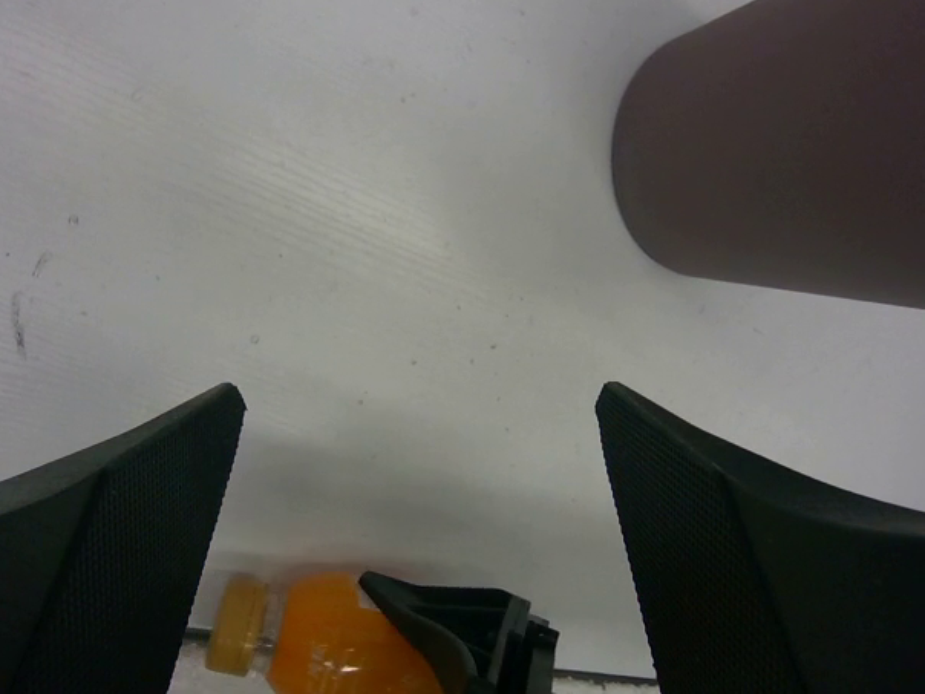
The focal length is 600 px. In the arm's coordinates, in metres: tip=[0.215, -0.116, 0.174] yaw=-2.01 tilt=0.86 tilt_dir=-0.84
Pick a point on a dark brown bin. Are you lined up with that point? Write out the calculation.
Dark brown bin: at (780, 143)
Spot straight below the gripper: (285, 357)
Offset right in the image ≈ 0.193 m
Offset up in the image ≈ 0.101 m
Image right, in the arm's axes = (cos(yaw), sin(yaw)) = (cos(-2.01), sin(-2.01)) = (-0.425, -0.905)
Image up, in the arm's axes = (-sin(yaw), cos(yaw)) = (0.905, -0.425)
Move = offset right × image right + offset up × image up = 0.193 × (-0.425, -0.905) + 0.101 × (0.905, -0.425) = (0.009, -0.218) m
New position = tip + move = (0.215, -0.116) + (0.009, -0.218) = (0.224, -0.334) m
Distance to move = √(0.009² + (-0.218)²) = 0.218 m
Lined up (within 0.02 m)? 0.218 ≥ 0.02, so no
